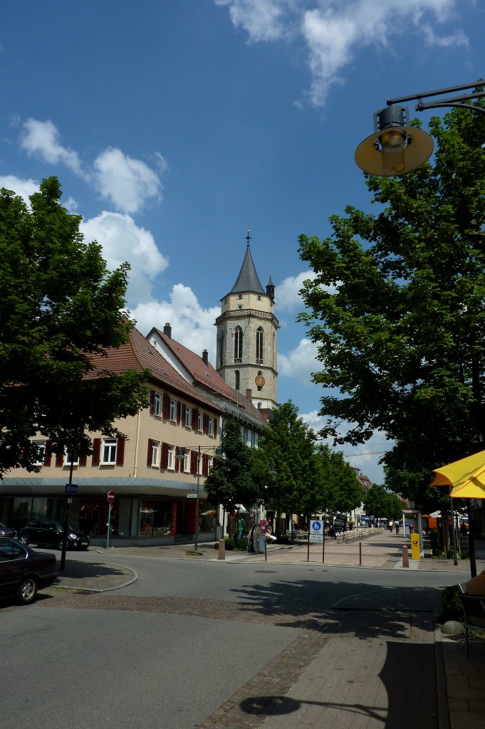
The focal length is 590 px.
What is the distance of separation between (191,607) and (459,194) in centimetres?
1007

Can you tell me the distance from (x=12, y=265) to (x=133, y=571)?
34.8 ft

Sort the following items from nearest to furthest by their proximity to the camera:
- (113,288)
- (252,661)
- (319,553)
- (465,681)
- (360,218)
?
(465,681), (252,661), (360,218), (113,288), (319,553)

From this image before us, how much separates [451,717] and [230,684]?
8.52 feet

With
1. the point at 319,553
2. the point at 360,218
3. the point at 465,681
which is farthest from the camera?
the point at 319,553

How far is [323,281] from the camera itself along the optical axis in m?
12.5

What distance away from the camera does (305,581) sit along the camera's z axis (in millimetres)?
18562

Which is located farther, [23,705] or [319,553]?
[319,553]

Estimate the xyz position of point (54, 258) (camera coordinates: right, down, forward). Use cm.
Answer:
(-513, -288, 1617)

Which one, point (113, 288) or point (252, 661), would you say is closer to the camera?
point (252, 661)

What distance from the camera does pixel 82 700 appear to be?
622cm

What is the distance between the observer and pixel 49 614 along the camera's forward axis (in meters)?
11.5

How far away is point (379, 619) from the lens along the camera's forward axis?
38.5 feet

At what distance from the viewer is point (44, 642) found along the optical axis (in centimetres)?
897

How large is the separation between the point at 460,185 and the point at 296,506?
35.7m

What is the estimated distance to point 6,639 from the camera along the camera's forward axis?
359 inches

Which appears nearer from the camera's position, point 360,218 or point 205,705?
point 205,705

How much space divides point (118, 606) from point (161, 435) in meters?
24.0

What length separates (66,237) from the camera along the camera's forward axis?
56.4 feet

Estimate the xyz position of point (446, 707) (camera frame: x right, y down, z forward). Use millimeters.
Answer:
(2030, 3413, 5891)

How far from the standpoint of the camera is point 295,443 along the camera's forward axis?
1794 inches

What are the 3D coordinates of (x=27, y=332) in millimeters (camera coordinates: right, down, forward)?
(-5457, -822, 15047)

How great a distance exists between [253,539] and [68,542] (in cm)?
977
